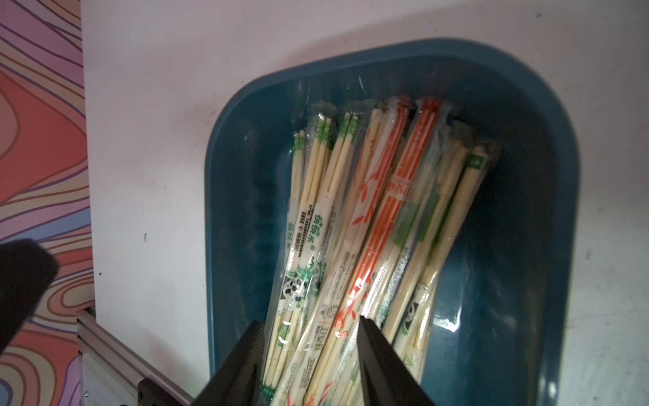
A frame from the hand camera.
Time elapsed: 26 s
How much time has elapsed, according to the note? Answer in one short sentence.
26 seconds have elapsed.
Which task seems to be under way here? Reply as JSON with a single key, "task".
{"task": "picking up or placing wrapped chopsticks in a bin"}
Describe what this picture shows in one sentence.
A dark gripper reaches over a blue open bin holding several wrapped pairs of chopsticks, with a pale surface around it and a colourful swirly pattern at the left.
What is the true 3D distance from the point at [228, 369] to the storage box at [229, 196], in millimeters? Leave out the unit.
114
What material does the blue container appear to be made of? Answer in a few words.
Smooth, hard plastic
Do you think the point at [489, 64] or the storage box at [229, 196] is closer to the camera?
point at [489, 64]
